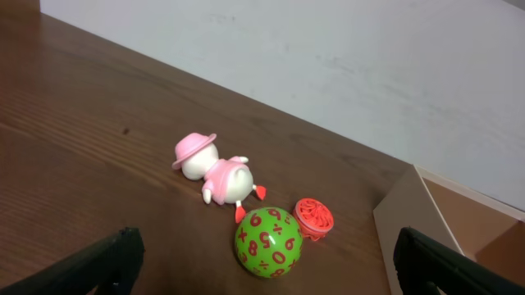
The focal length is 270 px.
1. remaining gripper advance to the orange toy?
[a] 7.5 inches [b] 4.1 inches
a
2. how much further forward from the fingertips to the green ball
[a] 2.2 inches [b] 4.1 inches
b
3. Relative to where the hand is now, is the orange toy left or right?
[a] right [b] left
a
